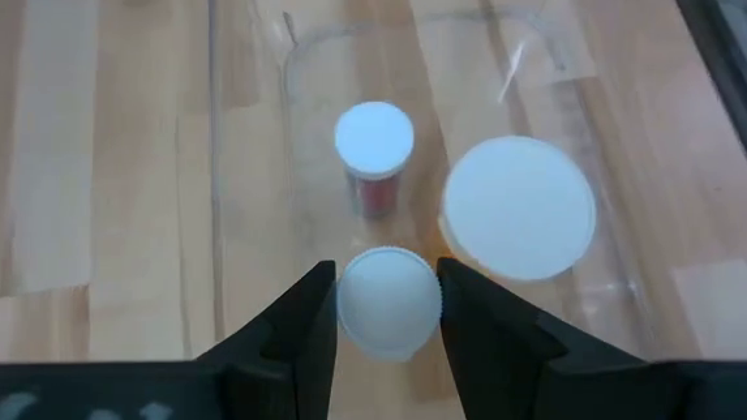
Q1. distance from camera to the large cap located at (x=519, y=208)? Round it.
A1. 0.12 m

Q2. Does the large cap located at (x=519, y=208) measure wider than 0.02 m across? (Y/N)
A2. Y

Q3. What distance is the small cap located at (x=374, y=138) from the camera at? Round it.
A3. 0.14 m

Q4. Depth estimate for the white cap located at (x=387, y=301), please. Round it.
A4. 0.10 m

